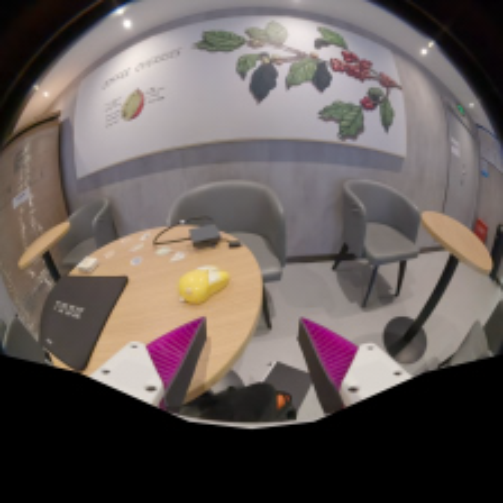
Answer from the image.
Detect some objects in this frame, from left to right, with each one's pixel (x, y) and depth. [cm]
small white box: [88, 266], 38.4 cm
small wooden table: [149, 306], 30.7 cm
yellow pear-shaped object: [196, 286], 31.5 cm
gray armchair: [250, 212], 121.2 cm
gray armchair: [380, 225], 136.3 cm

